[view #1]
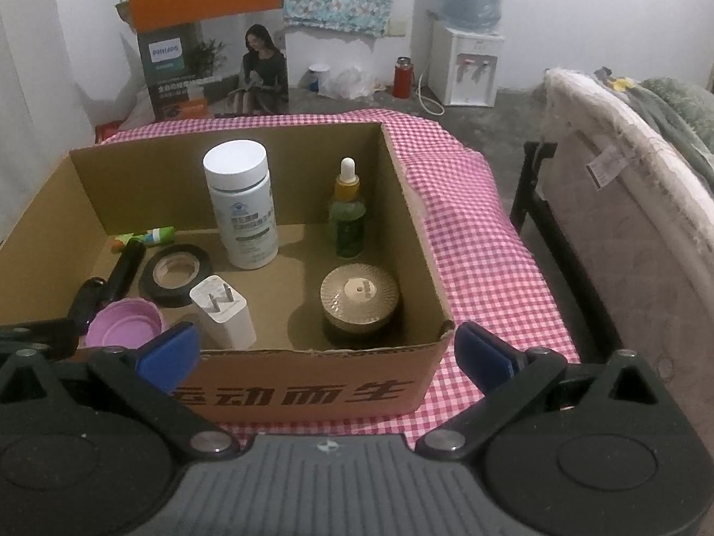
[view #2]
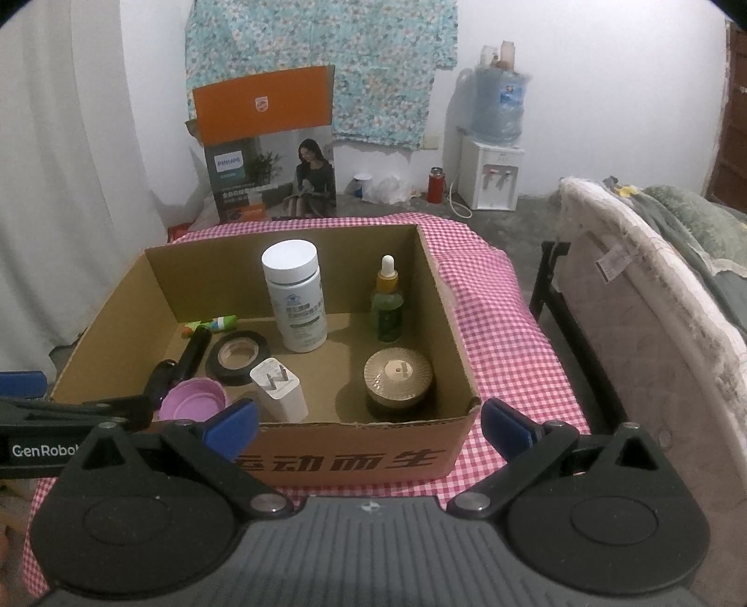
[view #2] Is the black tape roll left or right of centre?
left

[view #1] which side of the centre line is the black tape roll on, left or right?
left

